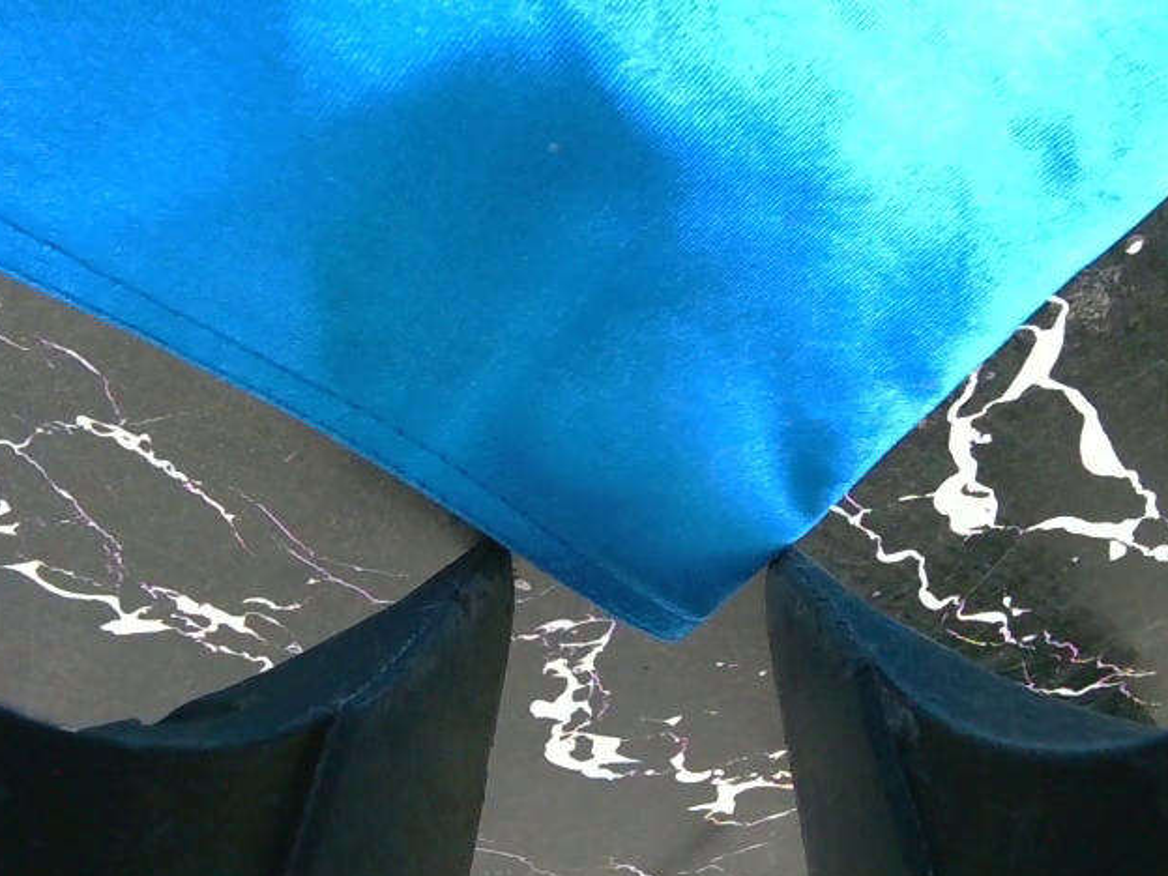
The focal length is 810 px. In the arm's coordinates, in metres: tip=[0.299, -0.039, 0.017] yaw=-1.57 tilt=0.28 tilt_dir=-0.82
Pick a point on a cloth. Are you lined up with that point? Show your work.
Cloth: pixel (611, 248)
Where the gripper would land: (634, 553)
Offset right in the picture ≈ -0.003 m
Offset up in the picture ≈ 0.061 m
Picture right, in the arm's axes = (cos(yaw), sin(yaw)) = (cos(-1.57), sin(-1.57)) = (0.001, -1.000)
Picture up, in the arm's axes = (-sin(yaw), cos(yaw)) = (1.000, 0.001)
Move = offset right · picture right + offset up · picture up = -0.003 · (0.001, -1.000) + 0.061 · (1.000, 0.001) = (0.061, 0.003) m
Target = tip + move = (0.299, -0.039) + (0.061, 0.003) = (0.360, -0.036) m
Distance to move = √(0.061² + 0.003²) = 0.061 m
Lined up (within 0.02 m)? 0.061 ≥ 0.02, so no
